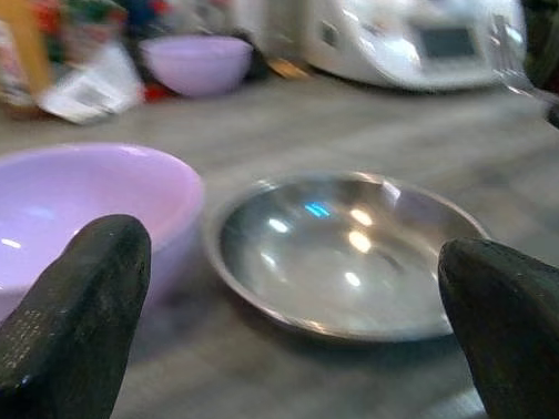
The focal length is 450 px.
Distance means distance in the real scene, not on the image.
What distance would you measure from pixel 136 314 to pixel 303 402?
0.128 m

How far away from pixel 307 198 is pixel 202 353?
0.131 m

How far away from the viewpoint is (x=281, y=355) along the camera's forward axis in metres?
0.220

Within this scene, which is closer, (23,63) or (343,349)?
(343,349)

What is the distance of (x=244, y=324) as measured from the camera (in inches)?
9.33

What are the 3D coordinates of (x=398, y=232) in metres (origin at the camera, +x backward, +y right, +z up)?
(-0.293, 0.076, -0.015)

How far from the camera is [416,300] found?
0.812 ft

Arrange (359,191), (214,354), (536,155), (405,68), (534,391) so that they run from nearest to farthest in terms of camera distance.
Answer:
1. (534,391)
2. (214,354)
3. (359,191)
4. (536,155)
5. (405,68)

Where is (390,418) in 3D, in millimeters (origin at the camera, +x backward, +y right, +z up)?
(-194, 48, -90)

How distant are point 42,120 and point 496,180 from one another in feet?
1.584

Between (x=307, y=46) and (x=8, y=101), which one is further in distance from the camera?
(x=307, y=46)

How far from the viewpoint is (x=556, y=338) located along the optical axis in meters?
0.066

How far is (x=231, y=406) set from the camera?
19.5 centimetres

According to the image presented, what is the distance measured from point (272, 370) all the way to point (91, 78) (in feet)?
1.552

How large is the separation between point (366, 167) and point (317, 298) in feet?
0.645

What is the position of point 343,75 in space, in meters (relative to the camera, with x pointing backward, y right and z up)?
(-0.675, 0.093, 0.196)

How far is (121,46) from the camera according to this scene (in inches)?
22.91

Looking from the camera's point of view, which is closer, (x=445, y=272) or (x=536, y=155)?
(x=445, y=272)

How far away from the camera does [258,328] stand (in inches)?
9.21

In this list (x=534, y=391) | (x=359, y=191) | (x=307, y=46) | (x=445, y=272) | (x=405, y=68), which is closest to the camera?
(x=534, y=391)

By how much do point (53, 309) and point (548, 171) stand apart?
0.448m

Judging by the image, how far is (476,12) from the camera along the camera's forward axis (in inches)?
25.18

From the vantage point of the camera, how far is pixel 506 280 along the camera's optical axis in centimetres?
7.8
